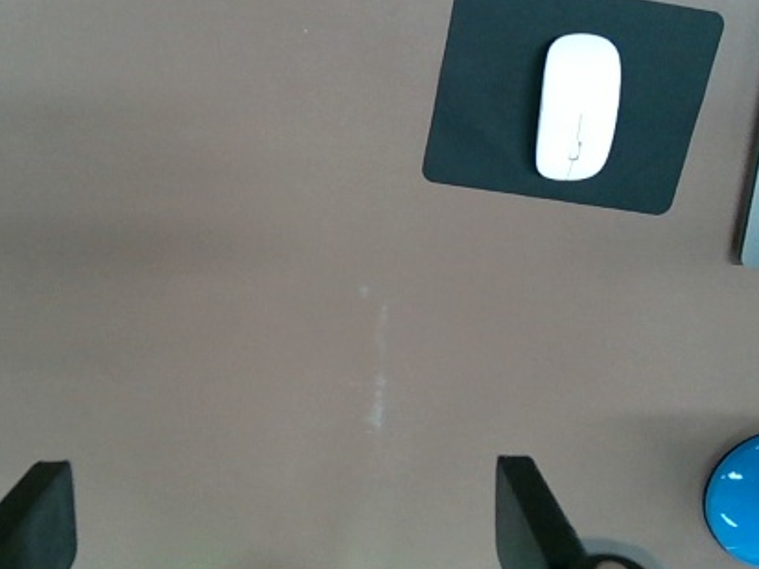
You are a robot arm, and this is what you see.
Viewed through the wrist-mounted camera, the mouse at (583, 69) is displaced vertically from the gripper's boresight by 128 mm up.
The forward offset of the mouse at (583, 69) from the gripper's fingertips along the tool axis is 375 mm.
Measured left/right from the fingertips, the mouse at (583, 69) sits 194 mm right.
